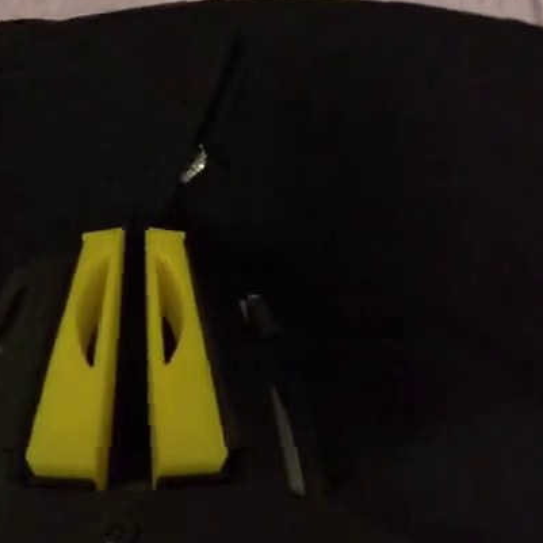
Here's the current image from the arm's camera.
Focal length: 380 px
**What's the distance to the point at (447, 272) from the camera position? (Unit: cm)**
~27.7 cm

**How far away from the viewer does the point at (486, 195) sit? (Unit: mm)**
~286 mm

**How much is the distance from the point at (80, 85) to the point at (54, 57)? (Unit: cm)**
~8.5 cm

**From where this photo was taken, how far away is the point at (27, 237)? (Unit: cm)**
~31.3 cm

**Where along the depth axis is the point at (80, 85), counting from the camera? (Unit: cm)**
~36.0 cm

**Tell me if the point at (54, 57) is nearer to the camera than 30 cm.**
no

